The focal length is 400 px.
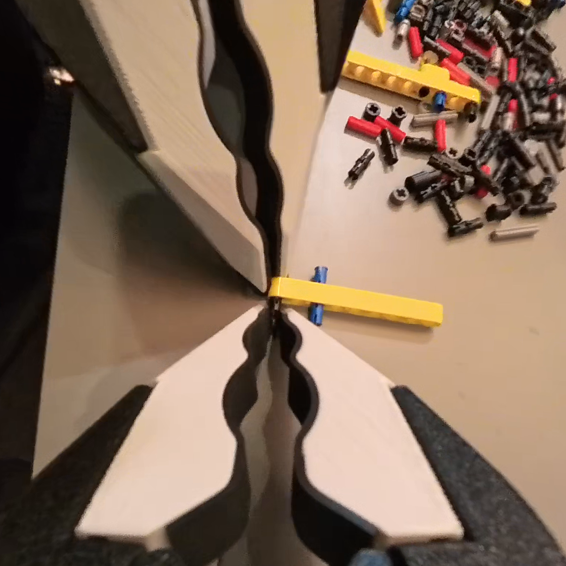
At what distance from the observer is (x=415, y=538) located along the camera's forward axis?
0.06 metres

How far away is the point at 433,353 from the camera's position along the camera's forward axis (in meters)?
0.16

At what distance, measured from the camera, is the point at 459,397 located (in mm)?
156

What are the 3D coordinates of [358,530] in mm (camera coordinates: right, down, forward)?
(13, 41, 60)

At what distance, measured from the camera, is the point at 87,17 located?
10.0 cm

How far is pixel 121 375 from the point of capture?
13.7 cm

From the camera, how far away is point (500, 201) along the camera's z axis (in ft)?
0.66

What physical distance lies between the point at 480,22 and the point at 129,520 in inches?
10.93

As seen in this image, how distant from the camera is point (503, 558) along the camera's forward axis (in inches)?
2.17

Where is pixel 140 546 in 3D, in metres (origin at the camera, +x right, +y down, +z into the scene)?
(-0.023, 0.042, 0.056)

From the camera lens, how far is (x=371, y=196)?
187mm

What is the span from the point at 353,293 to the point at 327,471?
95 mm

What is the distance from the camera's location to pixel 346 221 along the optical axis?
18.0cm

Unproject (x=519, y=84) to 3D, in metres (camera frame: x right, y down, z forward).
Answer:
(0.120, -0.097, 0.224)

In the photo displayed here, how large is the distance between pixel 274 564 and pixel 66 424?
8.5 cm
